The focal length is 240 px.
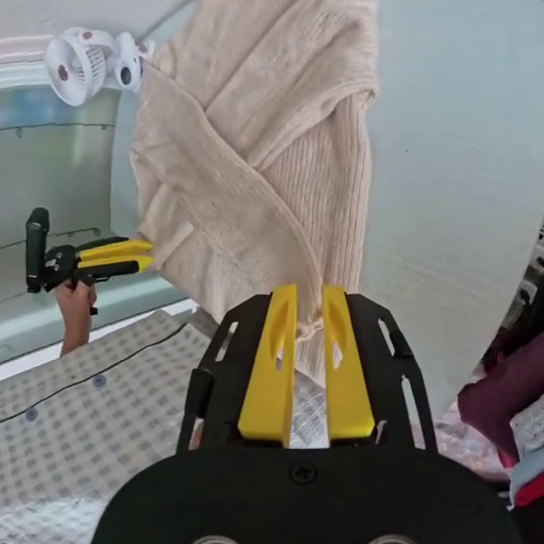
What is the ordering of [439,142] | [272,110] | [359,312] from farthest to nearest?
[272,110] > [439,142] > [359,312]

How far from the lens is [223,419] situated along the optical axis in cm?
6.1

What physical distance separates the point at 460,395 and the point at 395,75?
0.927ft

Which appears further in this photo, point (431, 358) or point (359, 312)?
point (431, 358)

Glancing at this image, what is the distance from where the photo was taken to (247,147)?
220 millimetres

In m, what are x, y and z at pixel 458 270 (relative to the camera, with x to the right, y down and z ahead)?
(0.141, -0.003, 0.149)

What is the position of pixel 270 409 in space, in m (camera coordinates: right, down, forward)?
(-0.001, 0.039, 0.063)

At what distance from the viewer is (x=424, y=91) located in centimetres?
13.2

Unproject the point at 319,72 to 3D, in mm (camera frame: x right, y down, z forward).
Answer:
(34, -169, 162)

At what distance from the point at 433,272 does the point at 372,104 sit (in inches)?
5.75

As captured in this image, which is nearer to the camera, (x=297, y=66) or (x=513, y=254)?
(x=513, y=254)

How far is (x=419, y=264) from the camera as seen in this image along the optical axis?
169 millimetres

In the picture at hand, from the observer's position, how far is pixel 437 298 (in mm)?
164

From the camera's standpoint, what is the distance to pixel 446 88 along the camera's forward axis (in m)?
0.120

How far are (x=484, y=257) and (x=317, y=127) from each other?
6.59 inches

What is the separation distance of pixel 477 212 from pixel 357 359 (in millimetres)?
151

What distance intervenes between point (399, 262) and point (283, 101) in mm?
173

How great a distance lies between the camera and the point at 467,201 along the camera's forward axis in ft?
0.441

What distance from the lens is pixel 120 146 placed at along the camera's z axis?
523mm

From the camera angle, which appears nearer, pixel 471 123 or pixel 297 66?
pixel 471 123

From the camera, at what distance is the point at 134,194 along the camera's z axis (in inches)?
19.28

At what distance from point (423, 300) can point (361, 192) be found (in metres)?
0.101

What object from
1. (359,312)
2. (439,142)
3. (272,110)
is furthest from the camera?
(272,110)
